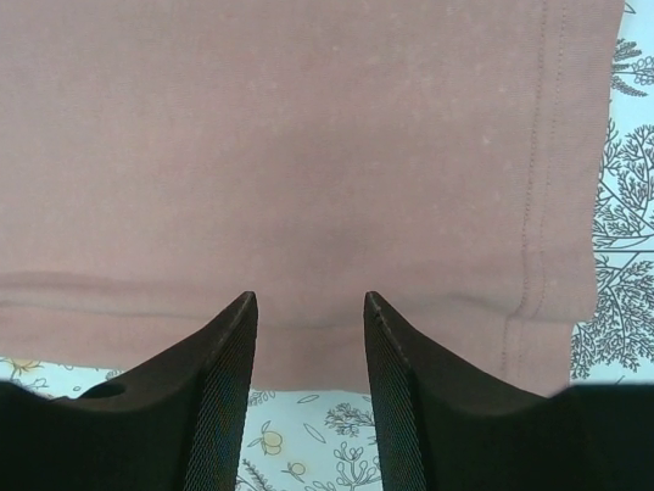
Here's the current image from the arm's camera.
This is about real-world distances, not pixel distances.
how far is it point (x=498, y=452) to point (x=358, y=341) -> The estimated distance from point (x=358, y=341) to point (x=498, y=452) is 167 millimeters.
Camera distance of point (x=77, y=268)? -> The picture puts point (x=77, y=268) at a depth of 222 millimeters.
Are the camera and point (x=292, y=6) more than 300 millimeters apart? Answer yes or no. -> no
How far away from the viewer does point (x=358, y=341) sit? -> The distance from the camera to point (x=358, y=341) is 215 millimeters.
